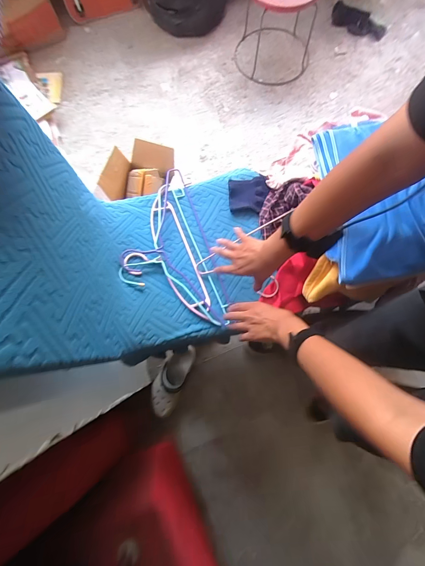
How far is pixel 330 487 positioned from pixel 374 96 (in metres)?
1.74

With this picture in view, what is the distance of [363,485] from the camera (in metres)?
1.03

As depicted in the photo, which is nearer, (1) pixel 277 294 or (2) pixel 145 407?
(1) pixel 277 294

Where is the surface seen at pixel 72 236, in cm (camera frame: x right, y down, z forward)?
(-22.8, -7.5, 44.9)

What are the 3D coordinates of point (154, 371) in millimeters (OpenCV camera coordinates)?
(-227, 347, 1083)

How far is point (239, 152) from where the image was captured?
1283 mm

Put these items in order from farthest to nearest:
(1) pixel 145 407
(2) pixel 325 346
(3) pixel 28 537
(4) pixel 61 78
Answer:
(4) pixel 61 78
(1) pixel 145 407
(3) pixel 28 537
(2) pixel 325 346

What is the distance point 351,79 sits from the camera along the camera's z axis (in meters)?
1.39

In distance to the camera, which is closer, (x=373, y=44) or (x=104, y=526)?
(x=104, y=526)

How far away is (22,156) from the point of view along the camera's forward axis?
1.228 feet

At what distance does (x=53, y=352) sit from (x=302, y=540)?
1.19 meters

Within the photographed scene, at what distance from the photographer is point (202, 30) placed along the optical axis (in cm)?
144.5

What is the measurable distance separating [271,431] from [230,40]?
1.85 metres

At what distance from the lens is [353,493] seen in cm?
102.2

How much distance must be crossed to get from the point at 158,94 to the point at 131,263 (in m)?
1.13

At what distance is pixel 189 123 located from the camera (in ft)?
4.33

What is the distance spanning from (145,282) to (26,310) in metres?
0.35

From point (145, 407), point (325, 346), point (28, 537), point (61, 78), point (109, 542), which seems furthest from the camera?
point (61, 78)

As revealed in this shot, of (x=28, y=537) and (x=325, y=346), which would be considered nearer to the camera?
(x=325, y=346)

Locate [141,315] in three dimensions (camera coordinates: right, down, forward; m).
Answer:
(-0.154, 0.072, 0.602)

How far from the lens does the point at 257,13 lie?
4.600 feet

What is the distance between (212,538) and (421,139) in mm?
1198

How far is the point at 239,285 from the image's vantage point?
2.225 ft
